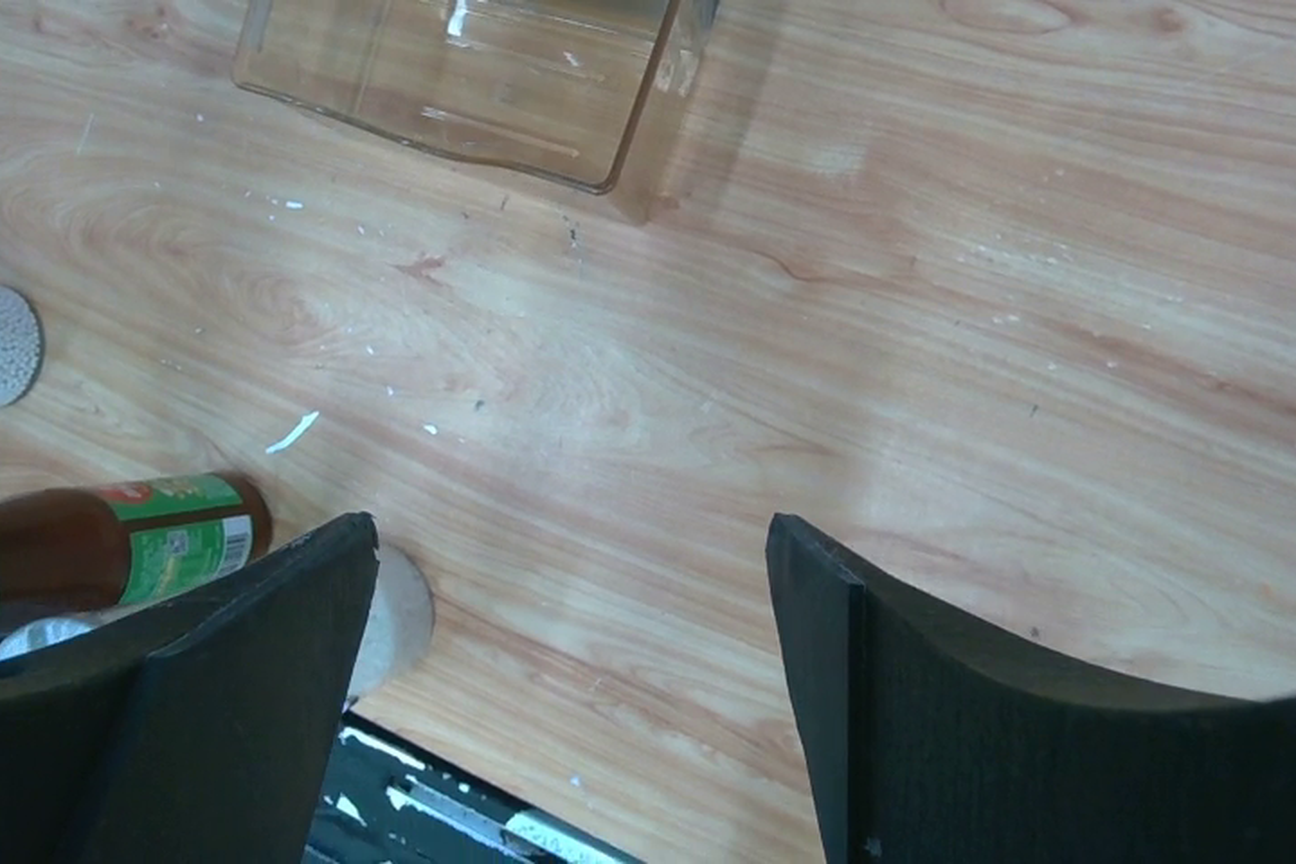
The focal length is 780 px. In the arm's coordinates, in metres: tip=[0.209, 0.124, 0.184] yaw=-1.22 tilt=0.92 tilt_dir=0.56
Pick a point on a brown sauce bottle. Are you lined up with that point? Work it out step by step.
Brown sauce bottle: at (62, 555)
Going straight down, the gripper lands at: (694, 485)
Offset right in the image ≈ -0.202 m
Offset up in the image ≈ -0.023 m
Image right, in the arm's axes = (cos(yaw), sin(yaw)) = (cos(-1.22), sin(-1.22)) = (0.344, -0.939)
Image up, in the arm's axes = (-sin(yaw), cos(yaw)) = (0.939, 0.344)
Move = offset right × image right + offset up × image up = -0.202 × (0.344, -0.939) + (-0.023) × (0.939, 0.344) = (-0.091, 0.182) m
Goal = tip + move = (0.209, 0.124) + (-0.091, 0.182) = (0.118, 0.306) m
Length of the move = √((-0.091)² + 0.182²) = 0.203 m
Lined up (within 0.02 m)? 0.203 ≥ 0.02, so no
